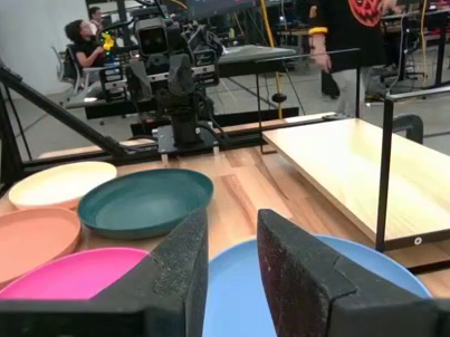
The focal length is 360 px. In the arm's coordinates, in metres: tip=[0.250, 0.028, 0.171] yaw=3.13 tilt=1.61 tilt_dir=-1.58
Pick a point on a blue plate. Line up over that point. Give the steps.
Blue plate: pixel (240, 336)
Spot straight below the gripper: below the image
Gap right in the image: about 0.000 m
Gap up in the image: about 0.141 m
Image right, in the arm's axes = (cos(yaw), sin(yaw)) = (cos(3.13), sin(3.13)) = (-1.000, 0.012)
Image up, in the arm's axes = (-sin(yaw), cos(yaw)) = (-0.012, -1.000)
Move = gap right * image right + gap up * image up = 0.000 * (-1.000, 0.012) + 0.141 * (-0.012, -1.000) = (-0.002, -0.141) m
New position = tip + move = (0.250, 0.028) + (-0.002, -0.141) = (0.248, -0.113) m
Distance to move = sqrt((-0.002)^2 + (-0.141)^2) = 0.141 m
Lined up already (within 0.02 m)? 0.141 >= 0.02, so no
